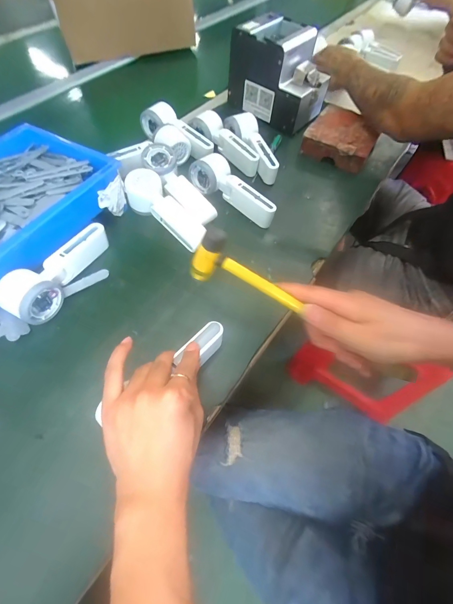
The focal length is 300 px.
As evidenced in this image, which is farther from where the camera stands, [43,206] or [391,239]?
[391,239]

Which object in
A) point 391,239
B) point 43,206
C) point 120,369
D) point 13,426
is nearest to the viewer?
point 120,369

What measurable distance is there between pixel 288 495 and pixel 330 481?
60 millimetres

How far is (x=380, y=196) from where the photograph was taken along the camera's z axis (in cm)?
78.9

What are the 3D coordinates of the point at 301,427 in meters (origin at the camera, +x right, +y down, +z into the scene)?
(0.109, 0.181, 0.430)

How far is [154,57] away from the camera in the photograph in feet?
2.811

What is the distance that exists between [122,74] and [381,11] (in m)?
1.080

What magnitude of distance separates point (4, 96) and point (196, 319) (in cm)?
136.3

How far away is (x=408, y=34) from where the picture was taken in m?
1.173

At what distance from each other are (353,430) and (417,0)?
4.785ft

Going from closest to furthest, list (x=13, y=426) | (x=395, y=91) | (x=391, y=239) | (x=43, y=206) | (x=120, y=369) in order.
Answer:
1. (x=120, y=369)
2. (x=13, y=426)
3. (x=43, y=206)
4. (x=395, y=91)
5. (x=391, y=239)

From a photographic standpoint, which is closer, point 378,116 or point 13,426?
point 13,426

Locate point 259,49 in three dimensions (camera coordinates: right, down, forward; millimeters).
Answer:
(63, -476, 550)

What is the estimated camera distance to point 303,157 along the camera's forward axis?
24.18 inches

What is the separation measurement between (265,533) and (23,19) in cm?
235.2

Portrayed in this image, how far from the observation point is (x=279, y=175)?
585mm

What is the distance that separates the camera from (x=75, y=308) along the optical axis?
1.341 feet

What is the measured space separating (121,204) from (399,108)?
1.641 feet

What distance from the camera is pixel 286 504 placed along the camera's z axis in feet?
1.366

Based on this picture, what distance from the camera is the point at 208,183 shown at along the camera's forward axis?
505 mm

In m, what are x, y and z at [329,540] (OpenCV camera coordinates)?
(0.133, 0.310, 0.388)

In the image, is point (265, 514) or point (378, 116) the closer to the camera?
point (265, 514)

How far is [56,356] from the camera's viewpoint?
0.384 m
